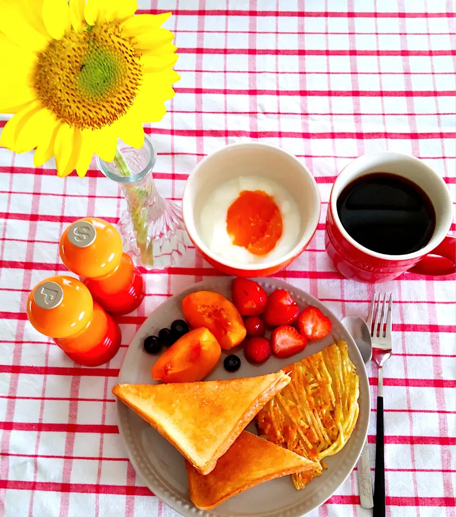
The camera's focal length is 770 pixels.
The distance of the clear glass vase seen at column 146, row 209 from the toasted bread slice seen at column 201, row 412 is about 17cm.
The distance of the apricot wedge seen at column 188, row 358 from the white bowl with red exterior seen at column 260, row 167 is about 17cm.
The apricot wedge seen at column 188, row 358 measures 4cm across.
